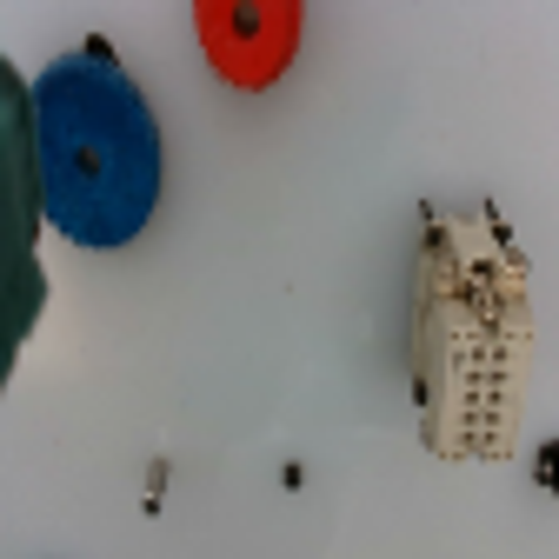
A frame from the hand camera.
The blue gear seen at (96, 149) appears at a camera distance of 24.0cm.
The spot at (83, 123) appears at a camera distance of 23.4cm.
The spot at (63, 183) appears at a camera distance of 24.6cm.
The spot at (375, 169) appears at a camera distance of 24.1cm.
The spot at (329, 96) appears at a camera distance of 23.3cm.
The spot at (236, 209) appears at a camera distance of 25.6cm.
